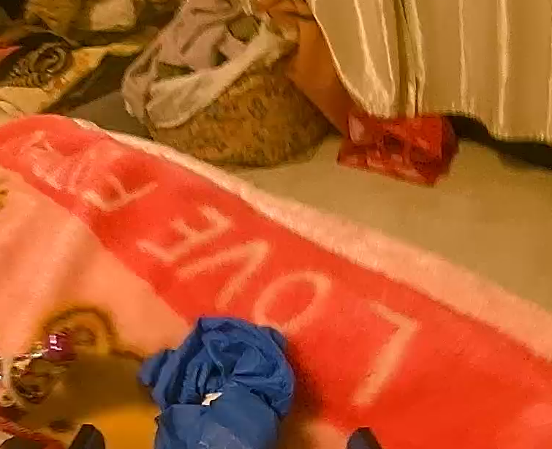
**Check whether the surface at (365, 129) lies at a greater depth than the surface at (36, 146). Yes or no?**
yes

**The surface at (138, 2) — depth?**
It's 1.39 m away.

**More than 3 m between the camera and the surface at (403, 165)? Yes or no?**
no

